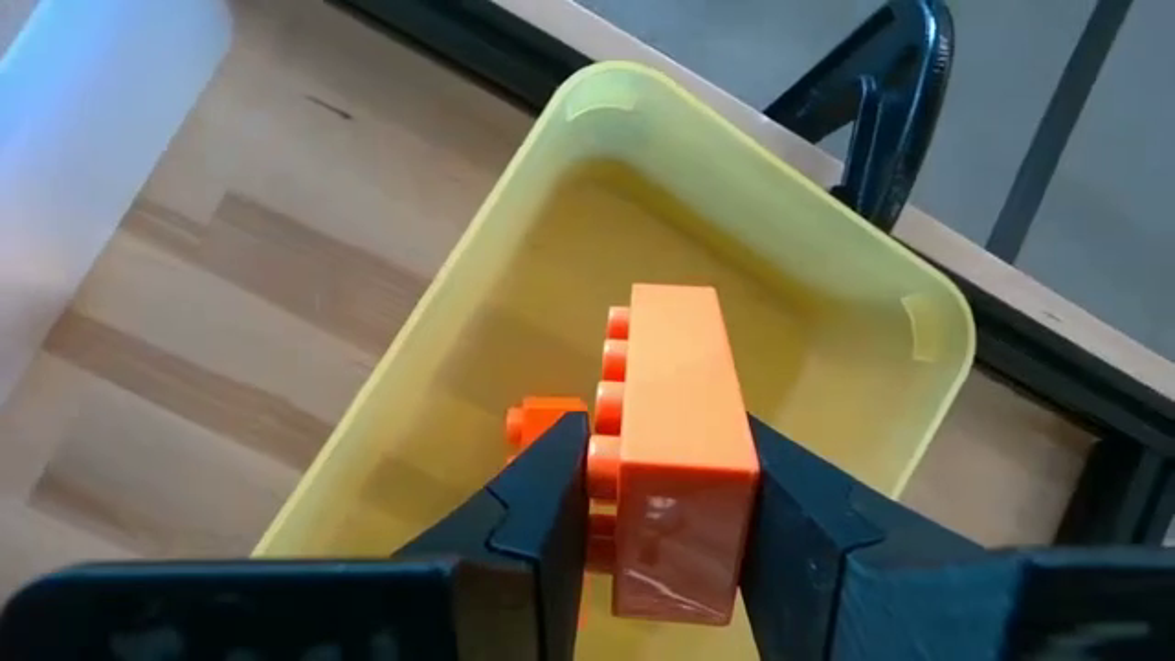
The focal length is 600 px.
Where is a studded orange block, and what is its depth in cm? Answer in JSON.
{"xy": [674, 441], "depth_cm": 8.4}
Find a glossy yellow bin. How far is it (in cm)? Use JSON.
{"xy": [863, 296], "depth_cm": 18.3}
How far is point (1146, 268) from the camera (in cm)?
111.6
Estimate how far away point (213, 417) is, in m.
0.19
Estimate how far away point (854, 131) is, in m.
0.20
